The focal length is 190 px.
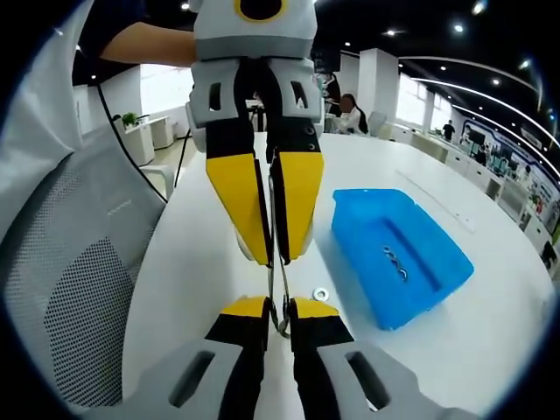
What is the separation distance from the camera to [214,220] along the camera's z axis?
24.6 cm

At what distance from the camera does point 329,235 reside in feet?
0.757

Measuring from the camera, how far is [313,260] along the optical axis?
0.647 feet

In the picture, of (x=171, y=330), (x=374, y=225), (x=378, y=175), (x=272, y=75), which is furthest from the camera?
(x=378, y=175)

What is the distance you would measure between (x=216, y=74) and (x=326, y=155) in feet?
1.553

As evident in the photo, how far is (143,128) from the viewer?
229.5cm

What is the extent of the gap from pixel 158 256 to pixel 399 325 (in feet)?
0.853

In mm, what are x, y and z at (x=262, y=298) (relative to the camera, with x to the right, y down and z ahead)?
(-11, 49, 98)

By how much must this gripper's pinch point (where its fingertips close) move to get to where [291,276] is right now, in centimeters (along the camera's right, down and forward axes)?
(0.6, 0.1, 5.3)

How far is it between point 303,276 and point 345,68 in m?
5.184

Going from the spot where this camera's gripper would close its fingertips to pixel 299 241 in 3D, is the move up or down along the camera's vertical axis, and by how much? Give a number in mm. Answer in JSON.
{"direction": "up", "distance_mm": 50}

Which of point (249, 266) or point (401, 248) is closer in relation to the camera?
point (249, 266)

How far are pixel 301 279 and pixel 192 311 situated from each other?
110 millimetres

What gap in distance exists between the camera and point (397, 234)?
229 millimetres

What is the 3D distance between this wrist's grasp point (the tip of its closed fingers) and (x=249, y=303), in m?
0.042

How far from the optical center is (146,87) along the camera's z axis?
9.297 ft

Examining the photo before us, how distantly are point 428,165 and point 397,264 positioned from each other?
2.263 ft

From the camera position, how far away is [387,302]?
124 millimetres

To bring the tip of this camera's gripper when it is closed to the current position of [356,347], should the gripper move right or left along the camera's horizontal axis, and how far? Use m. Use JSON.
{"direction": "right", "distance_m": 0.024}

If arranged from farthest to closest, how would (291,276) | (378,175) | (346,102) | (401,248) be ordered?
(346,102)
(378,175)
(401,248)
(291,276)

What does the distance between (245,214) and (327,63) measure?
6.945 feet

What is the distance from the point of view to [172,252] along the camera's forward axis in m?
0.192

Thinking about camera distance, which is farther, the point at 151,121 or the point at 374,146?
the point at 151,121

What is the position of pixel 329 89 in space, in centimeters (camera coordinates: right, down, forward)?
(53.0, -137.7, 165.9)

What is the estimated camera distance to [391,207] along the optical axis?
9.65 inches

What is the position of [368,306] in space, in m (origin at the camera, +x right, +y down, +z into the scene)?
(0.084, 0.089, 0.148)

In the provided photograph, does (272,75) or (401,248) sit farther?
(401,248)
